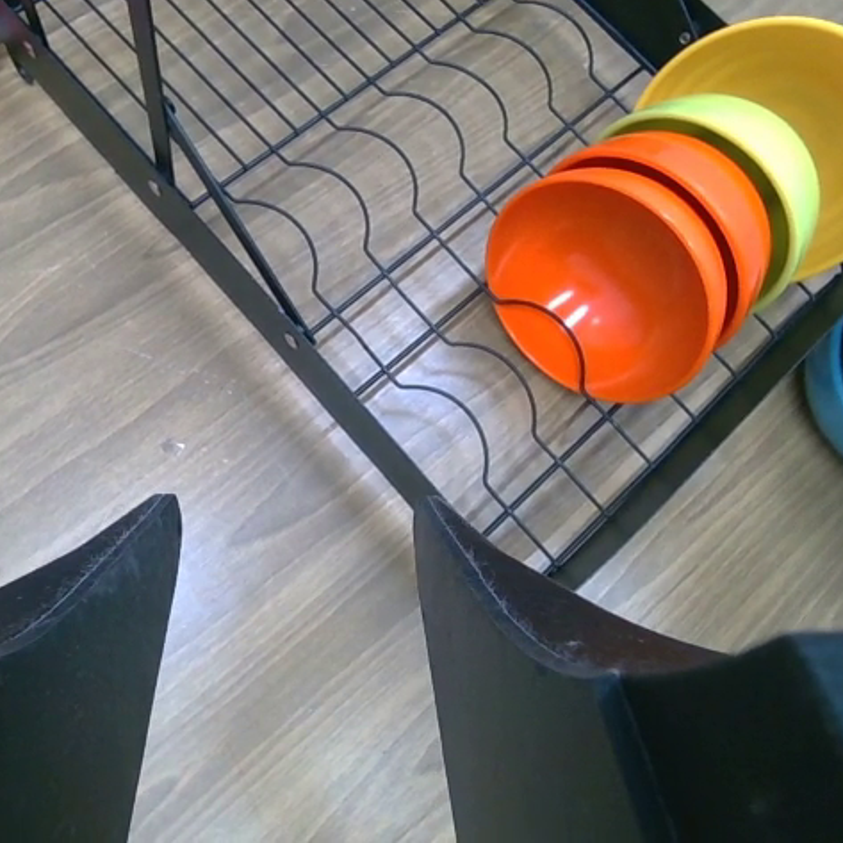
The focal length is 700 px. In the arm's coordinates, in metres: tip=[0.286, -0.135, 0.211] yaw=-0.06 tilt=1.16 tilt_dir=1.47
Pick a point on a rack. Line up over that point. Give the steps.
Rack: pixel (362, 430)
Where the gripper would land: (277, 577)
Offset right in the picture ≈ 0.036 m
Offset up in the picture ≈ 0.062 m
Picture right, in the arm's axes = (cos(yaw), sin(yaw)) = (cos(-0.06), sin(-0.06)) = (0.998, -0.060)
Picture up, in the arm's axes = (-sin(yaw), cos(yaw)) = (0.060, 0.998)
Move = offset right × picture right + offset up × picture up = 0.036 × (0.998, -0.060) + 0.062 × (0.060, 0.998) = (0.040, 0.060) m
Target = tip + move = (0.286, -0.135) + (0.040, 0.060) = (0.326, -0.075) m
Distance to move = √(0.040² + 0.060²) = 0.072 m
Lined up already (within 0.02 m)? 0.072 ≥ 0.02, so no
